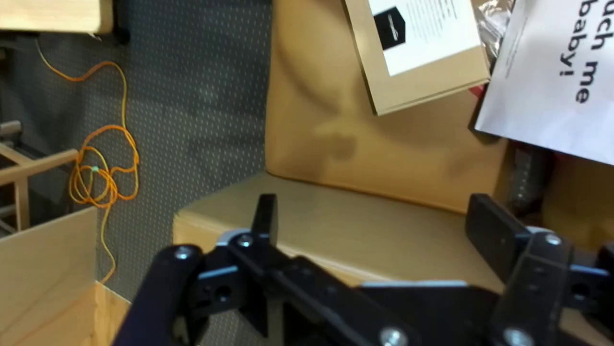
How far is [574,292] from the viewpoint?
4.50 inches

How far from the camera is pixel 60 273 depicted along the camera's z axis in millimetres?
1657

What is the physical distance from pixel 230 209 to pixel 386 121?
0.970ft

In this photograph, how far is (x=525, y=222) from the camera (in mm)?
539

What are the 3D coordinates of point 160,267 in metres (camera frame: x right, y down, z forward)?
(-0.043, 0.027, 0.101)

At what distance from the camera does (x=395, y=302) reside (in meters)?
0.09

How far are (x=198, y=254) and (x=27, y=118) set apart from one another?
2.10 meters

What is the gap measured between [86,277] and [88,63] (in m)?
1.07

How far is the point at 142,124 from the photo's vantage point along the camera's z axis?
1421 millimetres

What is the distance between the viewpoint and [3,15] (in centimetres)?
51.4

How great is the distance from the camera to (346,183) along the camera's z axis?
0.66 meters

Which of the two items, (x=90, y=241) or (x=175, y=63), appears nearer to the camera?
(x=175, y=63)

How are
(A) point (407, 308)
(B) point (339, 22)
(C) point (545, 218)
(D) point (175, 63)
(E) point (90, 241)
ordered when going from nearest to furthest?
(A) point (407, 308)
(C) point (545, 218)
(B) point (339, 22)
(D) point (175, 63)
(E) point (90, 241)

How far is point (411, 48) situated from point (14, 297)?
72.90 inches

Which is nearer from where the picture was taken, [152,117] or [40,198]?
[152,117]

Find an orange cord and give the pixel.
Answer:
[103, 177]

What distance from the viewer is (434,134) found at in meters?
0.58

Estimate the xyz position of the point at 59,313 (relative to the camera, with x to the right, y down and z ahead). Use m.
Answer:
(-1.236, 0.689, 1.742)
